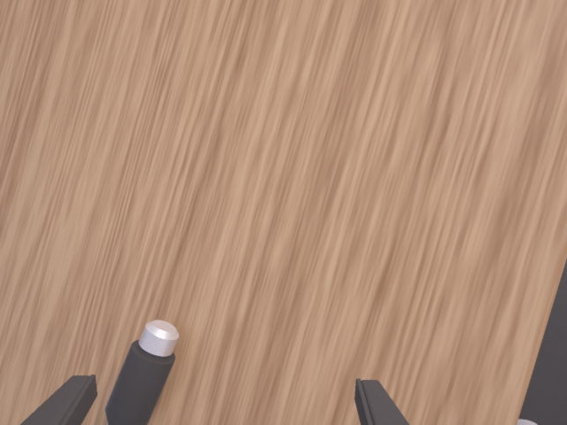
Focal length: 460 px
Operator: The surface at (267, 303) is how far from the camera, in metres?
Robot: Close to 0.219 metres.
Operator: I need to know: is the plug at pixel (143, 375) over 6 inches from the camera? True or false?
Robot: true
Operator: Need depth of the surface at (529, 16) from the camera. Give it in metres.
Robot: It's about 0.190 metres away.
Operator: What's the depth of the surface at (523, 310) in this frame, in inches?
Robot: Looks like 7.1 inches.
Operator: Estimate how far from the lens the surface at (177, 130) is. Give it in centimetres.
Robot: About 24.7 centimetres.
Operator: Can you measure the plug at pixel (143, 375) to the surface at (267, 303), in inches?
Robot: Around 2.7 inches, point to point.
